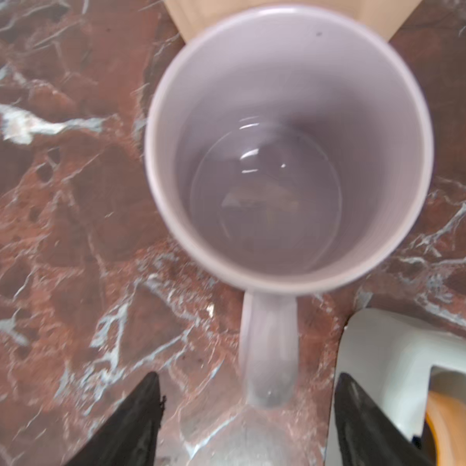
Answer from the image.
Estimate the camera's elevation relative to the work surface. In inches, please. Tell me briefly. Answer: It's 6.5 inches up.
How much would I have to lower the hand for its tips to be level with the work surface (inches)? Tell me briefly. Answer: I'd estimate 2.5 inches.
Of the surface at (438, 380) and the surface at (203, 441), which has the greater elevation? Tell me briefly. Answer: It's the surface at (438, 380).
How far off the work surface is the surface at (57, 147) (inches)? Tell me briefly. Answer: Its height is 0.0 inches.
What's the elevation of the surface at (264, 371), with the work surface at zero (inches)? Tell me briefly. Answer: It's 3.0 inches up.
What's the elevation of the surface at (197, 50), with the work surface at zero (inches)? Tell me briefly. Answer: It's 3.3 inches up.
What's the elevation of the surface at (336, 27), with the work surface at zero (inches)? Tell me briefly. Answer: Its height is 3.3 inches.
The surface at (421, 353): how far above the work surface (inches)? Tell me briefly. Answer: It's 1.9 inches up.
